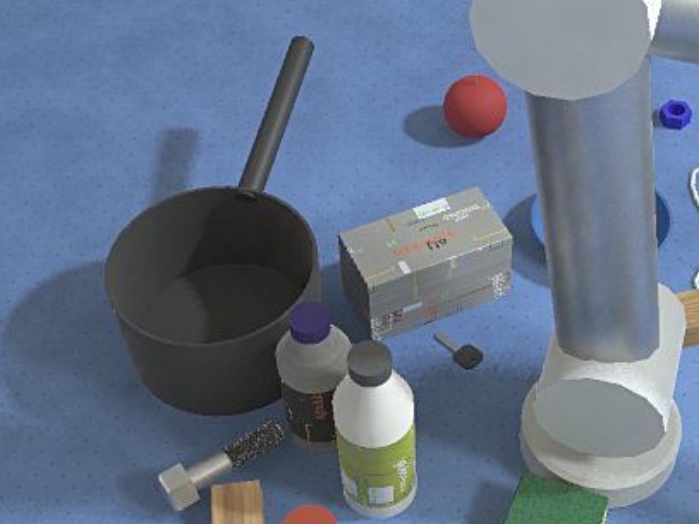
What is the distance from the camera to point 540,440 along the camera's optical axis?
2.996 ft

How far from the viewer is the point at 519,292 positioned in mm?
1056

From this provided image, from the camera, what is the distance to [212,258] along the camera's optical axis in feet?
3.562

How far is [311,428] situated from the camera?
934mm

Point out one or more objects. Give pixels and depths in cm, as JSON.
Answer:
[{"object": "bolt", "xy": [215, 466], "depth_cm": 92.8}]

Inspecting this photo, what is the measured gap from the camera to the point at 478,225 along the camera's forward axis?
3.319 feet

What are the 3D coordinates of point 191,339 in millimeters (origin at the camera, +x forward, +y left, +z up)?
(1038, 134, -66)

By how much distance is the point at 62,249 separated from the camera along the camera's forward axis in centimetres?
112.3

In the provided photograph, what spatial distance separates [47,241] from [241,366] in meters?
0.289

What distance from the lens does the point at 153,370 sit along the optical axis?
965mm

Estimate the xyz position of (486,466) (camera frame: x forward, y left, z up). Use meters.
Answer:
(0.942, -0.106, -0.158)

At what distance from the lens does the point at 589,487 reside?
0.888m

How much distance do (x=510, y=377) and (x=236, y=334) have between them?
0.233 m
